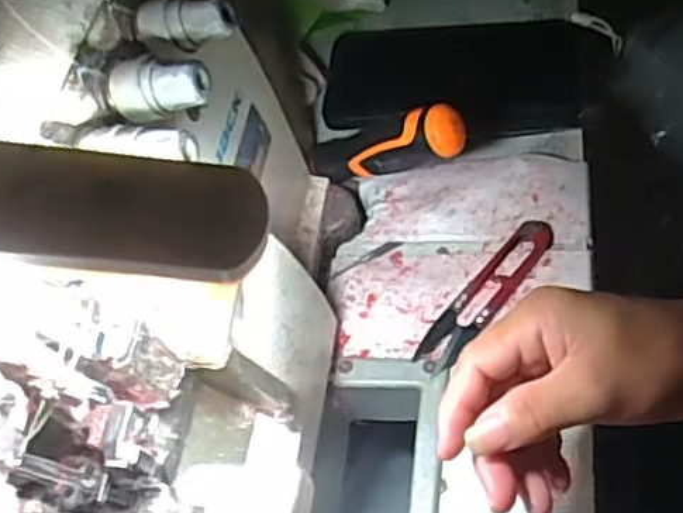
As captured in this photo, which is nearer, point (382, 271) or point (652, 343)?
point (652, 343)

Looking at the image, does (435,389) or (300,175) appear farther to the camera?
(300,175)

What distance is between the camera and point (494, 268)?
0.44 m

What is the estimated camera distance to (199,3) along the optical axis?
0.31 metres

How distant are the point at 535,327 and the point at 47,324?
0.547 feet

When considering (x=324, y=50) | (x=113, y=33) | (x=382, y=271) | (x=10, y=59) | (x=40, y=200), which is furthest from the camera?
(x=324, y=50)

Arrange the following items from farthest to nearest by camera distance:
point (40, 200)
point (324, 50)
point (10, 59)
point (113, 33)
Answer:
point (324, 50), point (113, 33), point (10, 59), point (40, 200)

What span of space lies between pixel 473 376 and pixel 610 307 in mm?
59

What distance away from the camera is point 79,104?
0.30 metres

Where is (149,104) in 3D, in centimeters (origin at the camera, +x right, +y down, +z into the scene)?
(-6.5, -5.3, 29.4)

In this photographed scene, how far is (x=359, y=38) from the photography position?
0.57m

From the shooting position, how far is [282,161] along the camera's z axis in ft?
1.54

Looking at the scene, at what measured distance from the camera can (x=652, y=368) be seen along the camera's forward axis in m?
0.28

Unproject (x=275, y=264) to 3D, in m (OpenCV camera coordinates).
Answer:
(-0.029, 0.003, 0.372)

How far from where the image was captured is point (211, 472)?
0.30 metres

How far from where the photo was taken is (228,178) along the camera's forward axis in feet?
0.73

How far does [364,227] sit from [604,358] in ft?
0.72

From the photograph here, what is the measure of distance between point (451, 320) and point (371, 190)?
0.359 ft

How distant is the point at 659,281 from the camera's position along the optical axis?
2.049ft

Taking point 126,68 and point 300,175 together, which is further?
point 300,175

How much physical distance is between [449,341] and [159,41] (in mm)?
207

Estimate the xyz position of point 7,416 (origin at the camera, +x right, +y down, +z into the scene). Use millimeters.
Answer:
(-94, 45, 253)

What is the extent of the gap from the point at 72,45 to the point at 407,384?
225 mm
